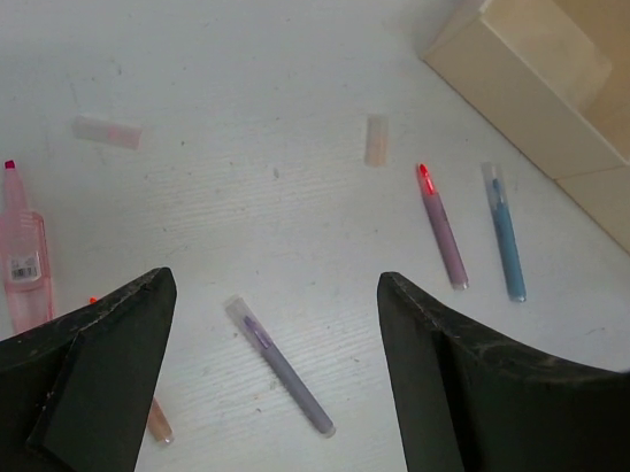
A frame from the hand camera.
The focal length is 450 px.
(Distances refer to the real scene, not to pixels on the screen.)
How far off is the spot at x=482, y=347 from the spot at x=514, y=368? about 1.4 cm
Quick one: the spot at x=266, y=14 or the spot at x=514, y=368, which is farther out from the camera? the spot at x=266, y=14
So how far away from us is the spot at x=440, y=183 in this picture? about 37.7 cm
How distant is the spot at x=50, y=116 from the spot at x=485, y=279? about 35.0 cm
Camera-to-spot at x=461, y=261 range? about 37.2 cm
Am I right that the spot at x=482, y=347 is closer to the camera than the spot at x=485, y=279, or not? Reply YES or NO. YES
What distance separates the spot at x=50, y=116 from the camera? about 27.8 cm
